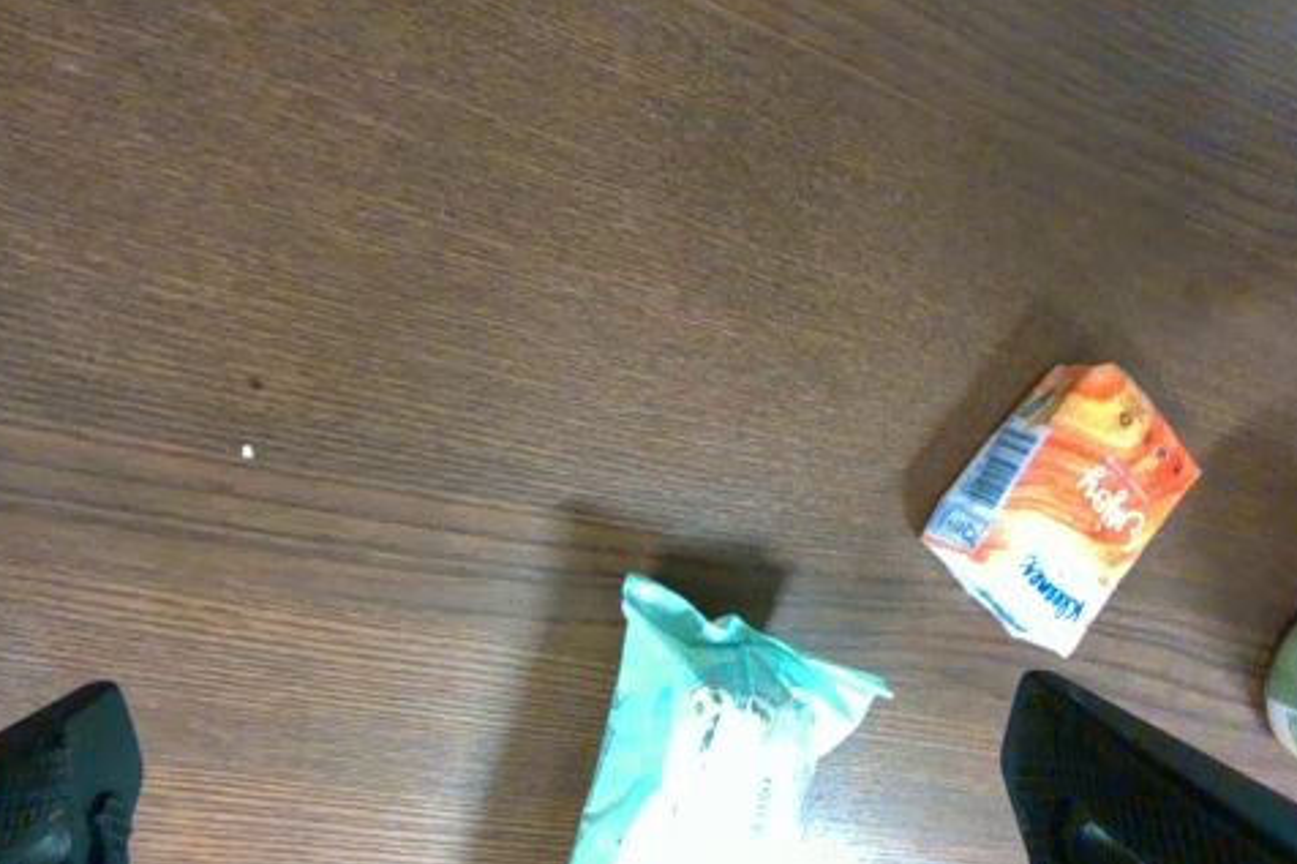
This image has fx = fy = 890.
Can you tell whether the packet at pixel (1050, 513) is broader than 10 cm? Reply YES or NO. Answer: NO
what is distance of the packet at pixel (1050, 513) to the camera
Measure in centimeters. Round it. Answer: 26 cm
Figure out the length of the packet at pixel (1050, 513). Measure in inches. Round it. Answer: 3 in
